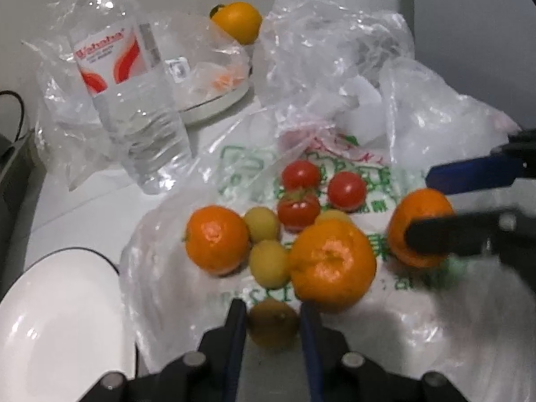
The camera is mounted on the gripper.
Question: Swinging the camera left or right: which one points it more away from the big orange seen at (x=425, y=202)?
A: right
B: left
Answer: B

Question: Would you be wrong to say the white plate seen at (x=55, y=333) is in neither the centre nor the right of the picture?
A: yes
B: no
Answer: B

